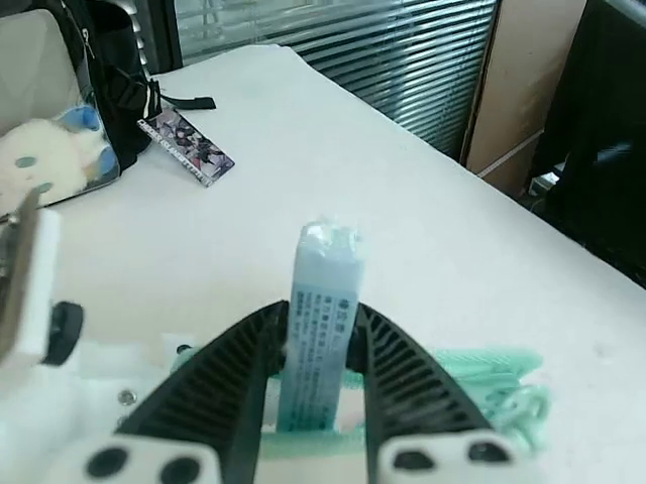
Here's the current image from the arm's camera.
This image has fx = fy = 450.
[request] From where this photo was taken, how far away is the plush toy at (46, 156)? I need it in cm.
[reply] Somewhere near 41.3 cm.
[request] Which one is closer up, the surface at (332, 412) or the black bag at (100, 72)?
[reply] Looks like the surface at (332, 412).
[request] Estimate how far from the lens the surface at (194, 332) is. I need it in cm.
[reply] Depth: 38.2 cm.
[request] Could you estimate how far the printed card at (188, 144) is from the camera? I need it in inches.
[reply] About 20.2 in from the camera.
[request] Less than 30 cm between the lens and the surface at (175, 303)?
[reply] no
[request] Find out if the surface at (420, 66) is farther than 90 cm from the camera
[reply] yes
